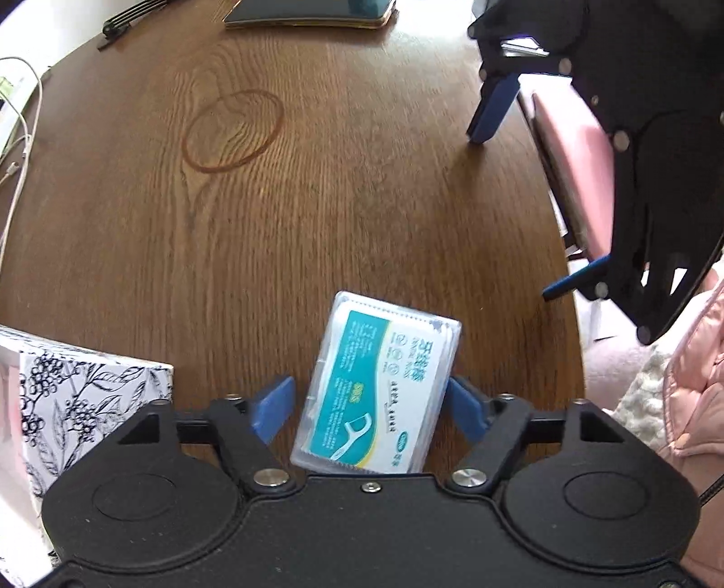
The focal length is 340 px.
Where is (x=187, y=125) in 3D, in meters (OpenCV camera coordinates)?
(-0.124, -0.119, 0.183)

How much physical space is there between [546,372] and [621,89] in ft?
0.42

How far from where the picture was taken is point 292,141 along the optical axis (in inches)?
6.87

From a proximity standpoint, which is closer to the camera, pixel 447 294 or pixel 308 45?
pixel 447 294

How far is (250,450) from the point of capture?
2.73 inches

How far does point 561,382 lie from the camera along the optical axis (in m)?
0.14

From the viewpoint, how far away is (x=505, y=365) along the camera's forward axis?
0.15m

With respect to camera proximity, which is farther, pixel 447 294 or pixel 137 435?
pixel 447 294

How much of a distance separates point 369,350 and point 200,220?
0.12 m

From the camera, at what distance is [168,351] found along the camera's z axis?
15.3 cm

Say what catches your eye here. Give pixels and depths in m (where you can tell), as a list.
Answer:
- floral box (91, 393)
- floss pick box (378, 385): 0.125 m
- wooden table (316, 203): 0.166 m
- phone (312, 14): 0.190 m

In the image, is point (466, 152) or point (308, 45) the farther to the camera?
point (308, 45)

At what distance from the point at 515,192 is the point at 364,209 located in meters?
0.08

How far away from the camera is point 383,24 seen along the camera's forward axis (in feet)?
0.64

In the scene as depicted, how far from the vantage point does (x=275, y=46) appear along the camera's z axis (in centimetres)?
19.6

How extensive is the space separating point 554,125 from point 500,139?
1.775 ft

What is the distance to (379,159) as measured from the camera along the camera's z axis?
0.17 m

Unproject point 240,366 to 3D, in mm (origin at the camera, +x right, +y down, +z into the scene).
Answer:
(-62, 32, 151)
